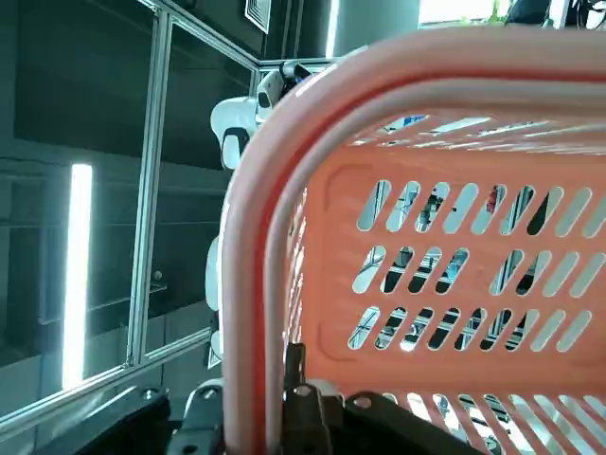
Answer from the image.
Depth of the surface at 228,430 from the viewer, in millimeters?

84 millimeters

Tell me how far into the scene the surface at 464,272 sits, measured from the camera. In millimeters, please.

231 millimeters

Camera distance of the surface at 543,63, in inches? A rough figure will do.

3 inches

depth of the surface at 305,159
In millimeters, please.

78 millimeters

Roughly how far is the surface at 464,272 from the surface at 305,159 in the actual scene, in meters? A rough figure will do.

0.19 meters

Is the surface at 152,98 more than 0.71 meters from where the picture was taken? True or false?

true

